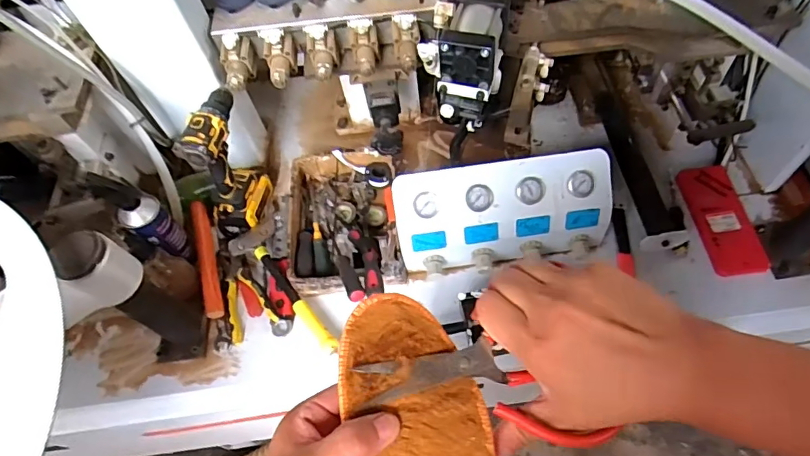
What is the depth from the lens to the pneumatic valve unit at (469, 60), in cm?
72.7
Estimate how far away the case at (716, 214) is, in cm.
97.8
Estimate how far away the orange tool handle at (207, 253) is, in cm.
94.1
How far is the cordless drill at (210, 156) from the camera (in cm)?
92.8
